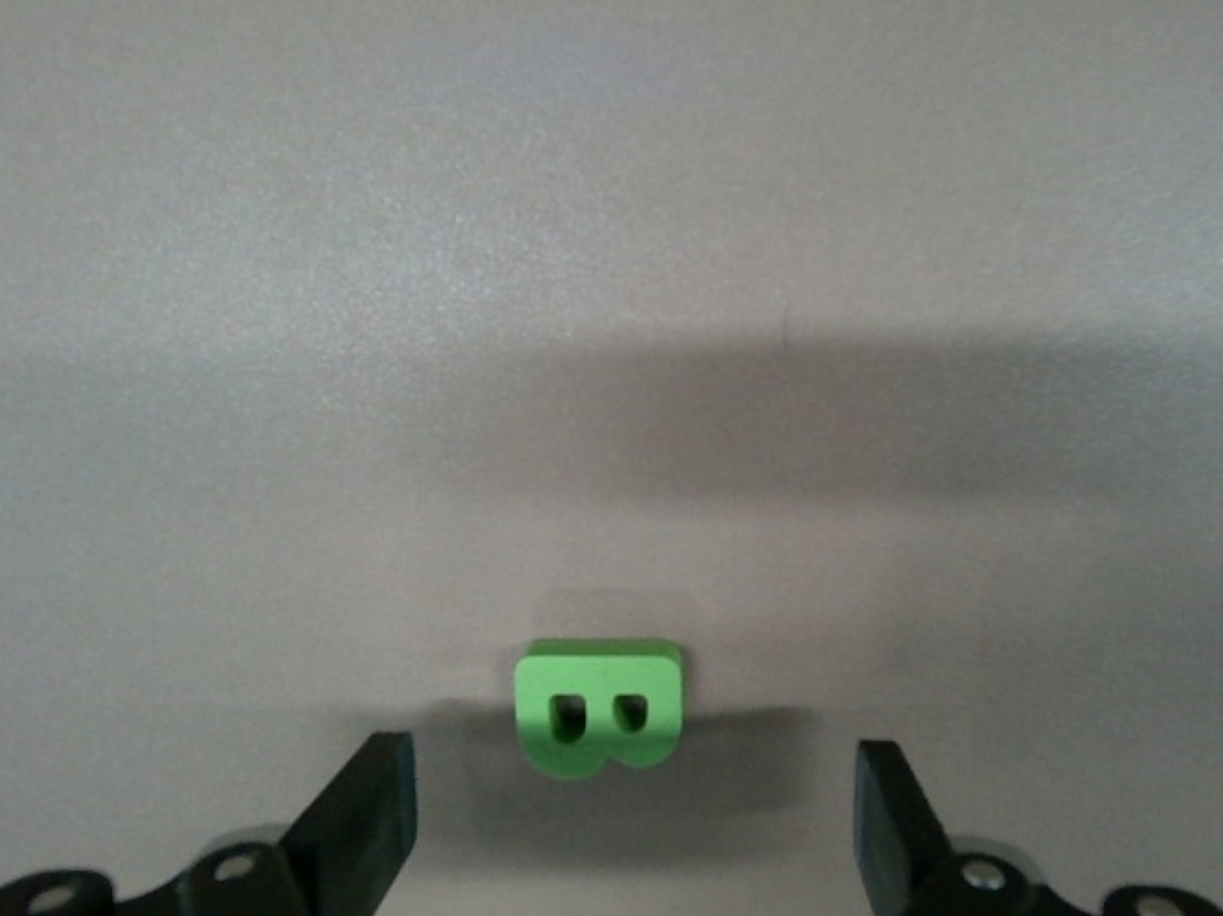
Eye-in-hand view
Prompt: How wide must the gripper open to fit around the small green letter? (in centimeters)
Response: 3.1 centimetres

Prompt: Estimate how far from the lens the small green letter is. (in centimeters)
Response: 15.6 centimetres

